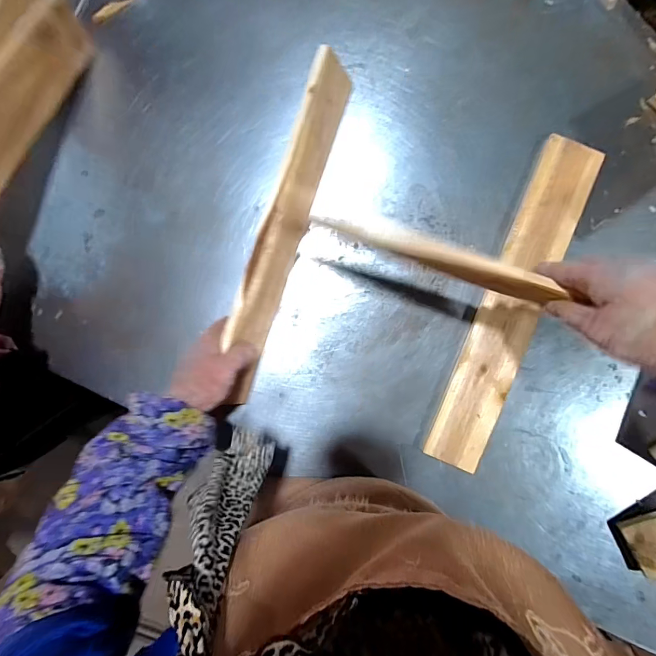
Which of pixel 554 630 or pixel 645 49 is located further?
pixel 645 49

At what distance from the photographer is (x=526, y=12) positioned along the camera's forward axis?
0.57 meters

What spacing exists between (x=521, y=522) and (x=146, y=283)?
64.2cm

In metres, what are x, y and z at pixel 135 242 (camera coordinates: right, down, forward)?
(-0.282, -0.124, 0.564)

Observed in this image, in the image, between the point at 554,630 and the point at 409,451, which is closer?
the point at 554,630

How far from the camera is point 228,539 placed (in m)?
0.27

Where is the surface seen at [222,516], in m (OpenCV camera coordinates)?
(-0.080, 0.141, 0.291)

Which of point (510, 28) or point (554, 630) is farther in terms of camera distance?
point (510, 28)

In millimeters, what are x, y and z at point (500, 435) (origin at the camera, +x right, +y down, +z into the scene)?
(247, 155, 572)

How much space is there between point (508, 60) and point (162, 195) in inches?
21.17

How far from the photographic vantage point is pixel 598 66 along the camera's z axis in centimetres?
57.3

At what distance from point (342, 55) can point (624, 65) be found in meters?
0.40

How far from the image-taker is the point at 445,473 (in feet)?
1.87

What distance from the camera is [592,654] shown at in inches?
8.16

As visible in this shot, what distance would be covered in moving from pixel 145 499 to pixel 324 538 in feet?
0.71

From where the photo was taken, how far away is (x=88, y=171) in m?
0.55

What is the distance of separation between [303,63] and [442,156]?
0.785 ft

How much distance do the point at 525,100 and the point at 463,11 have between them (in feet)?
0.50

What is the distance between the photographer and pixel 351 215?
1.886 feet

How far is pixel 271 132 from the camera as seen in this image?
0.56m

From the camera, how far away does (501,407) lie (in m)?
0.56
